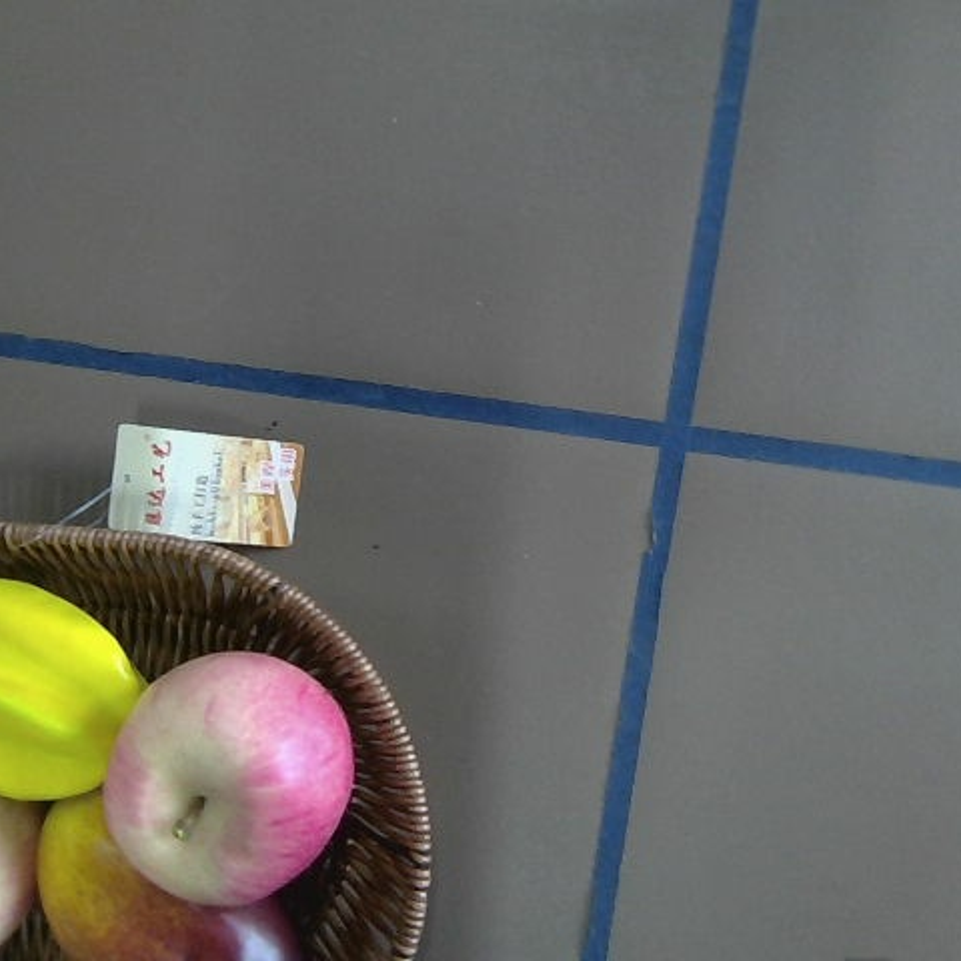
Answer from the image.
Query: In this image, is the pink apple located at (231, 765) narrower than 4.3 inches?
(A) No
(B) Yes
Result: (B)
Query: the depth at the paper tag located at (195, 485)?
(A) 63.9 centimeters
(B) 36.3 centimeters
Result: (B)
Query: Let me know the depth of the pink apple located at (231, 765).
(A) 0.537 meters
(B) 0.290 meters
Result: (B)
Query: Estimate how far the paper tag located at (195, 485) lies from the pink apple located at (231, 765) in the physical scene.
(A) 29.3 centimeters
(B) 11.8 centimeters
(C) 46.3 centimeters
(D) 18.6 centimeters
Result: (B)
